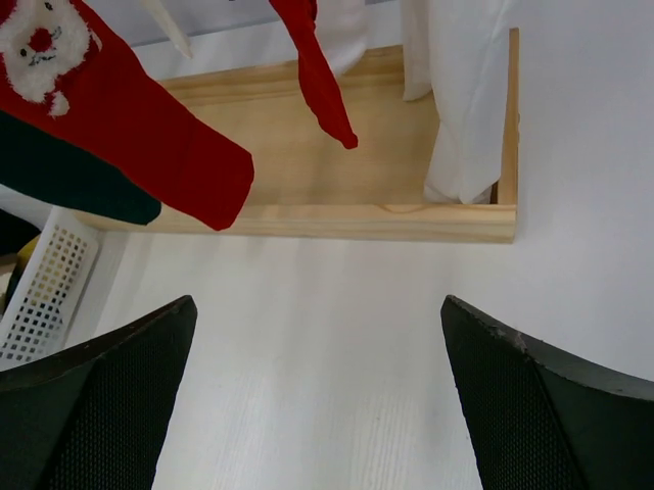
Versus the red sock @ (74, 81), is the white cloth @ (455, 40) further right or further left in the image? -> right
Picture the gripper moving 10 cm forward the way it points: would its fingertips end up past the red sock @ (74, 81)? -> nope
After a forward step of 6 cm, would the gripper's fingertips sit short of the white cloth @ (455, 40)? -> yep
